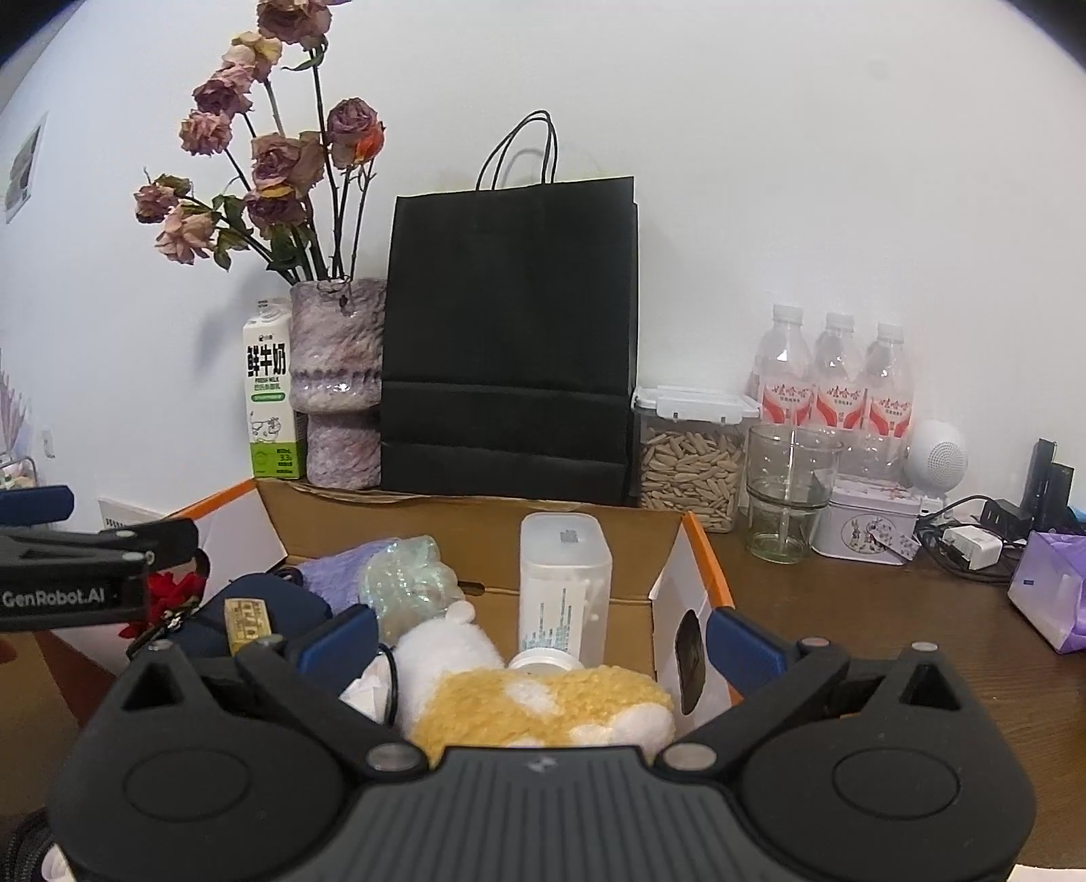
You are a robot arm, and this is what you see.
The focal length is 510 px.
Query: Quick check: width of the white container at (563, 549)?
(a) 4.7 inches
(b) 1.6 inches
(c) 2.7 inches
(d) 8.2 inches
Result: (b)
